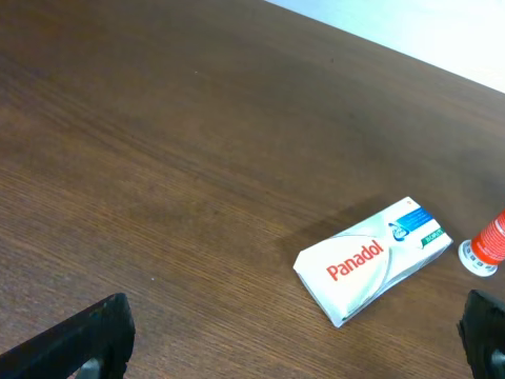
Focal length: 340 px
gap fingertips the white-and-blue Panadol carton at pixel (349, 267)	14.0 cm
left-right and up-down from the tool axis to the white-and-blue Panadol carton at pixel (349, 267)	right: 3.4 cm; down: 7.6 cm
